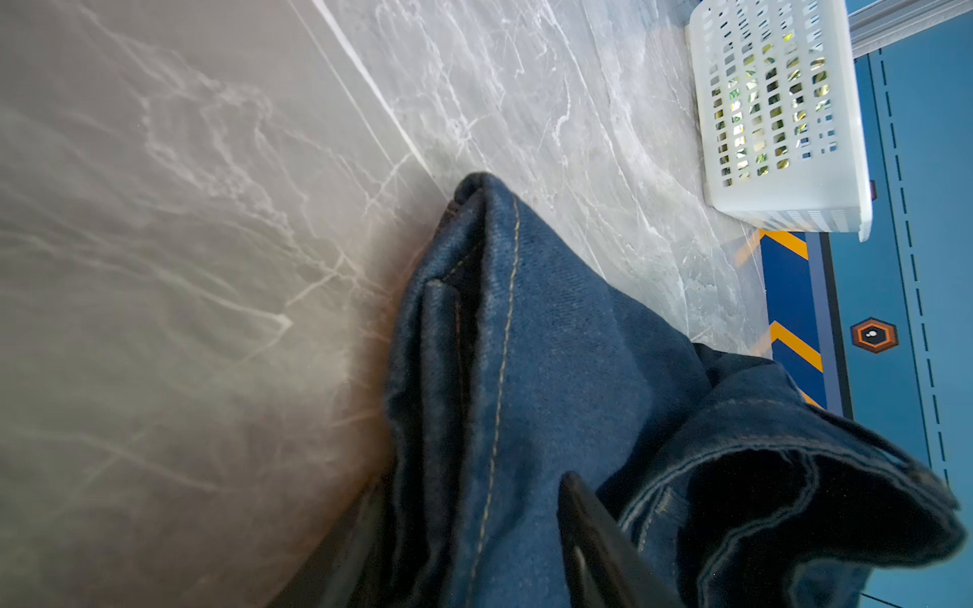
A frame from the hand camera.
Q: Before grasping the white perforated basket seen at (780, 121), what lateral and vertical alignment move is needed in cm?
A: right 26.0 / up 8.4
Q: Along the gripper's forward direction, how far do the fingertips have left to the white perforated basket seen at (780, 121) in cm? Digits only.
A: 25.2
